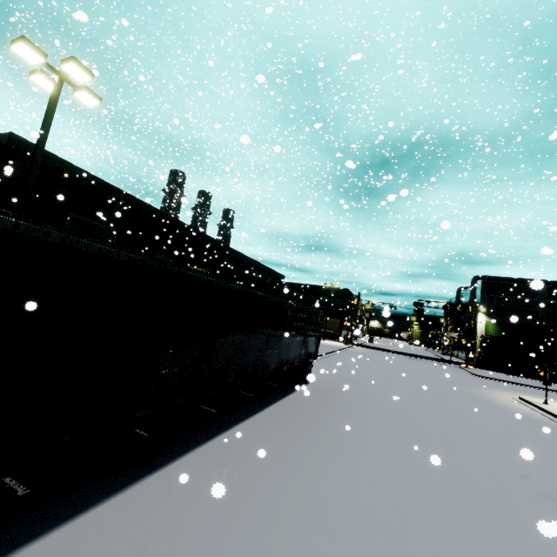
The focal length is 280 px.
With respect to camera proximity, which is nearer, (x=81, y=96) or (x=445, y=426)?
(x=81, y=96)

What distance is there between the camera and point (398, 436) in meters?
9.41

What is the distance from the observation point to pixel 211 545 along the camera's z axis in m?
3.95

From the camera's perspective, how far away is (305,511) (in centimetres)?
498

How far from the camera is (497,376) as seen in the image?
1342 inches

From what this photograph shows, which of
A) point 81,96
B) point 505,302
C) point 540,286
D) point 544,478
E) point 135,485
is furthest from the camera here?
point 505,302

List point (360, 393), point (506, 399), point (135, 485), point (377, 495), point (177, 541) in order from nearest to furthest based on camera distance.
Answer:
point (177, 541)
point (135, 485)
point (377, 495)
point (360, 393)
point (506, 399)

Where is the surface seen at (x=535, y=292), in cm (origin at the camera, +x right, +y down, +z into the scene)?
(4326, 242, 4684)

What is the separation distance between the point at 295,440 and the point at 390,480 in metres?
2.50

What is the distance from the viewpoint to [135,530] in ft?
13.1

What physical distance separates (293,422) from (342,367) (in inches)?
573

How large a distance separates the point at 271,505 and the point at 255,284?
74.4ft

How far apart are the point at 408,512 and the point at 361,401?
7913 millimetres

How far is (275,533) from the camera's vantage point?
4367mm

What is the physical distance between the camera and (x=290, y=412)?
33.0 ft

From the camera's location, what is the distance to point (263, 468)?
613 centimetres

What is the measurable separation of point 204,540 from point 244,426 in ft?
13.9

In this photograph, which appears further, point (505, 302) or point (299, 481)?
point (505, 302)

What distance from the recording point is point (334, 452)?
293 inches

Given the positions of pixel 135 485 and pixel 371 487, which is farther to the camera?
pixel 371 487

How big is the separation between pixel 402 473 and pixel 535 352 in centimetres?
5290

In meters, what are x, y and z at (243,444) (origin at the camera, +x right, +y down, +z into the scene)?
(-0.90, 4.22, 7.09)

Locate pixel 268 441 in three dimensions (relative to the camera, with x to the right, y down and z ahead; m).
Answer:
(-0.27, 4.37, 7.46)
